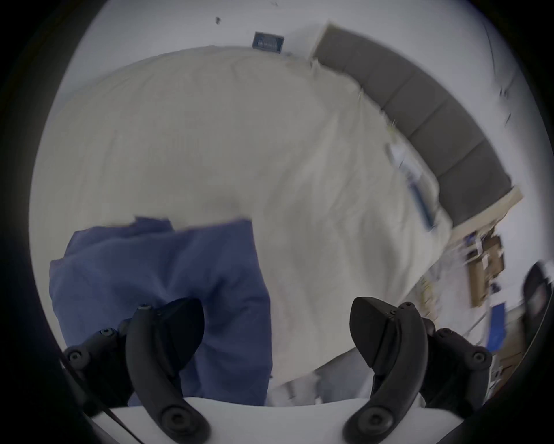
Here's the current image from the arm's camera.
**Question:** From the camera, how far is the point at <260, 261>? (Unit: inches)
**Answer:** 6.3 in

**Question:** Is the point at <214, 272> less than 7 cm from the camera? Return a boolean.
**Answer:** false

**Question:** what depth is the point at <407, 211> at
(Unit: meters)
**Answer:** 0.300 m

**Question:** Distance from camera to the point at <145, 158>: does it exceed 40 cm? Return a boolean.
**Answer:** false

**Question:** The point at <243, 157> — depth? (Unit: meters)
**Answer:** 0.197 m

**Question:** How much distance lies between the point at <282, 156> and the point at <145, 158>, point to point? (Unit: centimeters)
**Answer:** 18.6 cm

